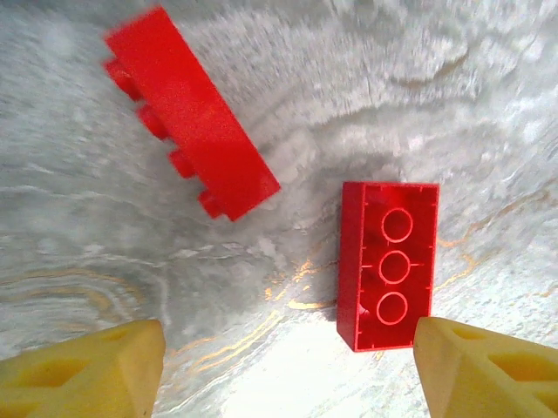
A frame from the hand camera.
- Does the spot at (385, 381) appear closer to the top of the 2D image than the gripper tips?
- No.
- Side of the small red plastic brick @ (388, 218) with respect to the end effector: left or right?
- My answer: right.
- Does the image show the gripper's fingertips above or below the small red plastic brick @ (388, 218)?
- The gripper's fingertips appear below the small red plastic brick @ (388, 218) in the image.
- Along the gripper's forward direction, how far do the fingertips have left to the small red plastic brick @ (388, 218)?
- About 51 mm.
